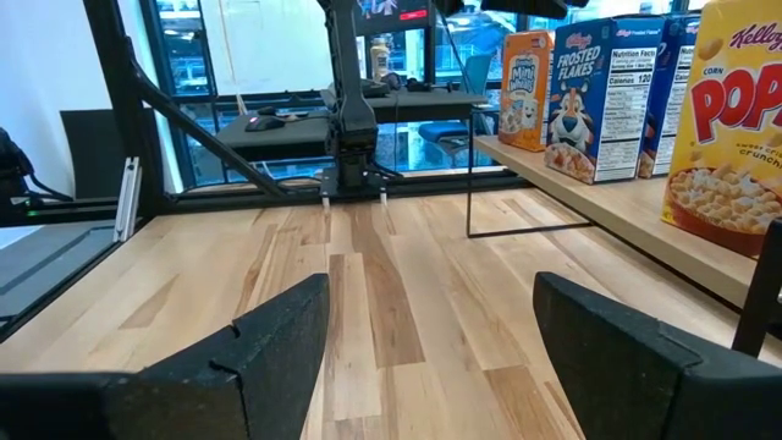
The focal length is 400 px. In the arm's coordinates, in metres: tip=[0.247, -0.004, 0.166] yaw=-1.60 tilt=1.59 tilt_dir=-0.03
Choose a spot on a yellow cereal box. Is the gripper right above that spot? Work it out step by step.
Yellow cereal box: pixel (723, 201)
Going straight down, the gripper lands: below the picture
Error right in the picture ≈ 0.157 m
Error up in the picture ≈ 0.099 m
Picture right, in the arm's axes = (cos(yaw), sin(yaw)) = (cos(-1.60), sin(-1.60)) = (-0.029, -1.000)
Picture up, in the arm's axes = (-sin(yaw), cos(yaw)) = (1.000, -0.029)
Move = error right * picture right + error up * picture up = 0.157 * (-0.029, -1.000) + 0.099 * (1.000, -0.029) = (0.094, -0.160) m
New position = tip + move = (0.247, -0.004) + (0.094, -0.160) = (0.341, -0.164) m
Distance to move = sqrt(0.094^2 + (-0.160)^2) = 0.186 m
Lined up (within 0.02 m)? 0.186 >= 0.02, so no
